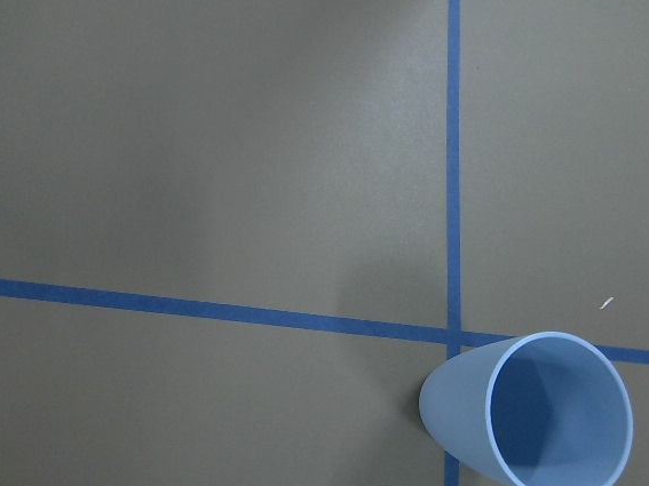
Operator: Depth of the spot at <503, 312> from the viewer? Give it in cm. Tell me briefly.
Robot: 37.5 centimeters or so.
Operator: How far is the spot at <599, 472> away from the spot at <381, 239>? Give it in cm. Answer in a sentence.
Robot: My estimate is 18.3 centimeters.
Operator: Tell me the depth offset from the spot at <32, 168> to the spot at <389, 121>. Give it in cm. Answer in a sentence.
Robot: The spot at <389, 121> is farther by 6.2 centimeters.
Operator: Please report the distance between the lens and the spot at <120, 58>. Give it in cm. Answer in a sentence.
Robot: The spot at <120, 58> sits about 35.7 centimeters away.
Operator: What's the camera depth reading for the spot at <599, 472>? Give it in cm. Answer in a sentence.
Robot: The camera is 26.5 centimeters from the spot at <599, 472>.
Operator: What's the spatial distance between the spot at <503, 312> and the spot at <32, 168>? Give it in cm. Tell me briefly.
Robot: Around 32.5 centimeters.
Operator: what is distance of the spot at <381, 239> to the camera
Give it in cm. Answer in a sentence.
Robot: The depth is 36.8 centimeters.
